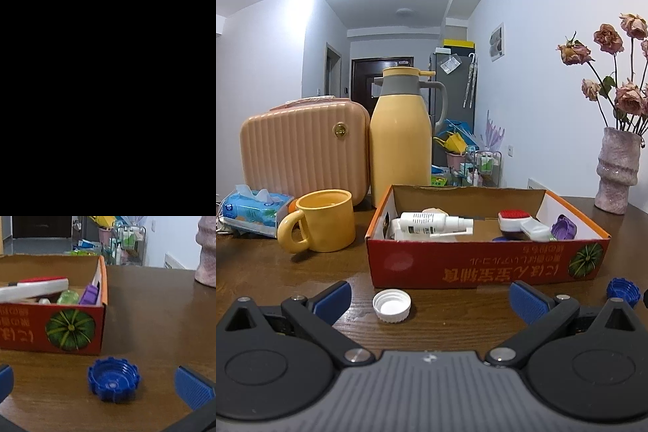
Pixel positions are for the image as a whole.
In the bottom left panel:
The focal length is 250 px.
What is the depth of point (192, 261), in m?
1.177
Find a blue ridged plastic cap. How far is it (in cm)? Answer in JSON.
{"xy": [113, 379], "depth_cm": 25.1}
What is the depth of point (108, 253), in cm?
238.4
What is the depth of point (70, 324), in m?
0.284
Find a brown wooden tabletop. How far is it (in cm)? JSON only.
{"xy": [161, 321], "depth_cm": 39.5}
